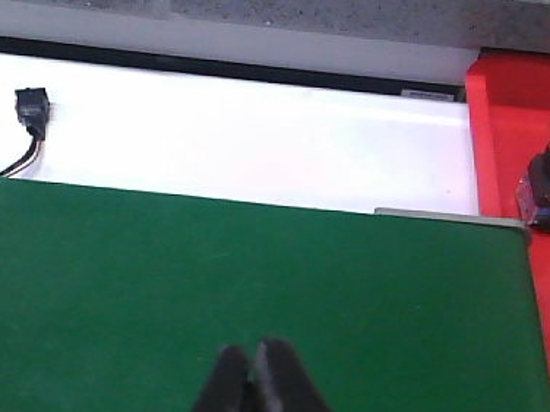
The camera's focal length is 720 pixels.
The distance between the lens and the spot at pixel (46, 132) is 48.8 centimeters.
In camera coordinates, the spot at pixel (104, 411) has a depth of 29.4 centimeters.
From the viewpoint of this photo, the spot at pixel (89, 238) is 34.8 centimeters away.
